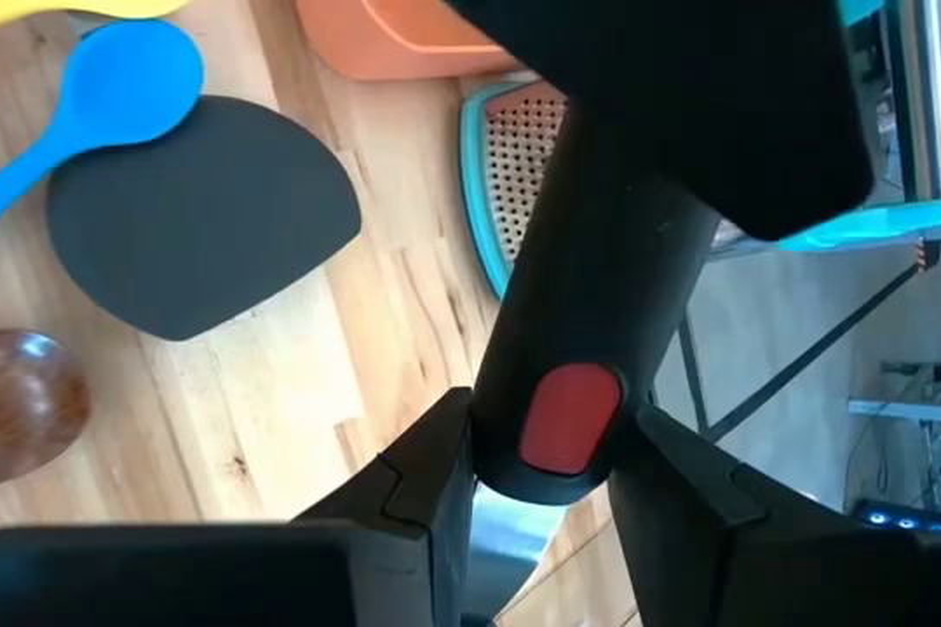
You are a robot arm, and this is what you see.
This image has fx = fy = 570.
Query: If the image is turned a quarter turn counterclockwise, does the dark handle end up higher or lower than the round black turner?
Result: Higher
Query: Does reaching the dark handle with the camera take a longer move than reaching the round black turner?
Result: No
Query: In which direction, right or left, would the round black turner travel across the frame if it were brought toward the middle?
Result: Right
Query: If this photo were flipped top-to-bottom, on which side would the dark handle appear, left or right?
Result: Right
